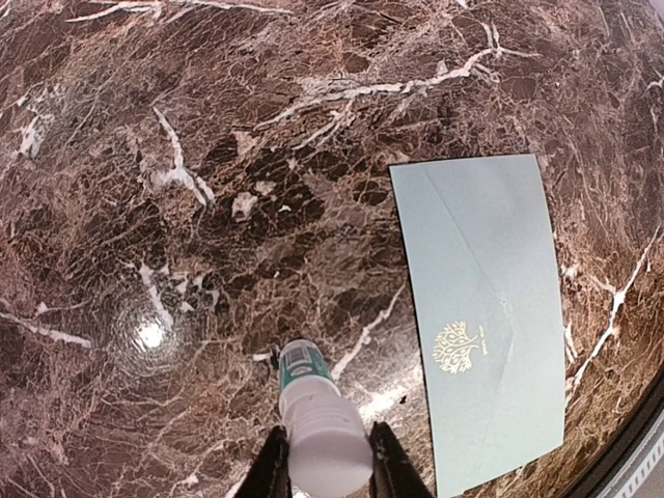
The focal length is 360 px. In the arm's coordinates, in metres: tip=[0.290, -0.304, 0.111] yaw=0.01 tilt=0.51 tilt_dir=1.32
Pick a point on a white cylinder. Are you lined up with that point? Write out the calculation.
White cylinder: pixel (330, 457)
Where the gripper would land: (331, 439)
Gap right in the image: about -0.002 m
Gap up in the image: about 0.001 m
Image right, in the arm's axes = (cos(yaw), sin(yaw)) = (cos(0.01), sin(0.01)) = (1.000, 0.010)
Image up, in the arm's axes = (-sin(yaw), cos(yaw)) = (-0.010, 1.000)
Move = gap right * image right + gap up * image up = -0.002 * (1.000, 0.010) + 0.001 * (-0.010, 1.000) = (-0.002, 0.001) m
New position = tip + move = (0.290, -0.304) + (-0.002, 0.001) = (0.288, -0.303) m
Distance to move = sqrt((-0.002)^2 + 0.001^2) = 0.002 m
Lined up (within 0.02 m)? 0.002 < 0.02, so yes
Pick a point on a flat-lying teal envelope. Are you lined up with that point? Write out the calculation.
Flat-lying teal envelope: pixel (473, 215)
Where the gripper would land: (331, 439)
Gap right in the image: about 0.101 m
Gap up in the image: about 0.080 m
Image right, in the arm's axes = (cos(yaw), sin(yaw)) = (cos(0.01), sin(0.01)) = (1.000, 0.010)
Image up, in the arm's axes = (-sin(yaw), cos(yaw)) = (-0.010, 1.000)
Move = gap right * image right + gap up * image up = 0.101 * (1.000, 0.010) + 0.080 * (-0.010, 1.000) = (0.100, 0.081) m
New position = tip + move = (0.290, -0.304) + (0.100, 0.081) = (0.390, -0.223) m
Distance to move = sqrt(0.100^2 + 0.081^2) = 0.129 m
Lined up (within 0.02 m)? 0.129 >= 0.02, so no
